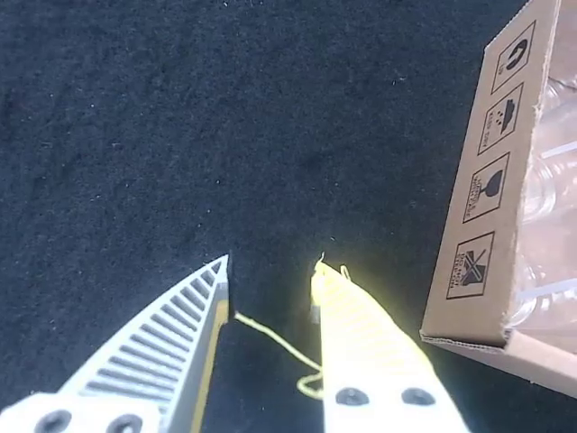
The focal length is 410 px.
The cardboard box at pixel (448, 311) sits 14.9 cm from the camera.
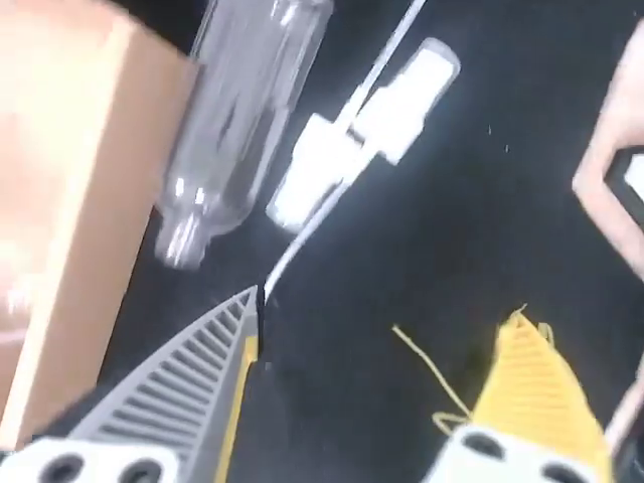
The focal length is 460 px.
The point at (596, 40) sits 18.2 cm from the camera.
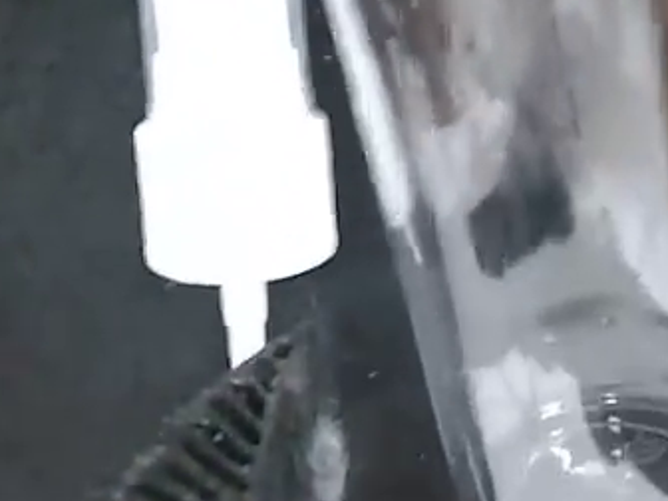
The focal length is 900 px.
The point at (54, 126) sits 12.5 cm from the camera.
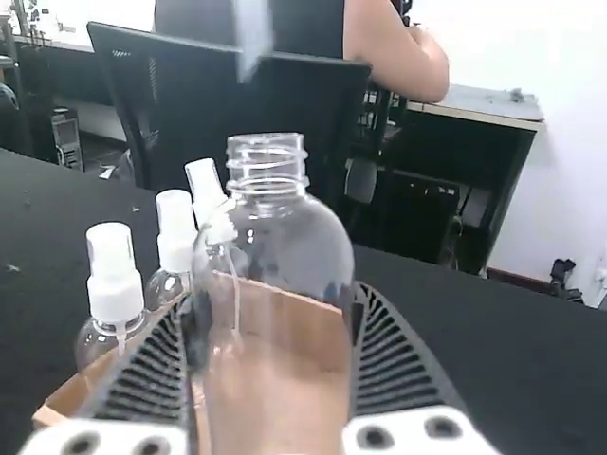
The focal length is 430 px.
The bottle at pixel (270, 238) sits 11.0 cm from the camera.
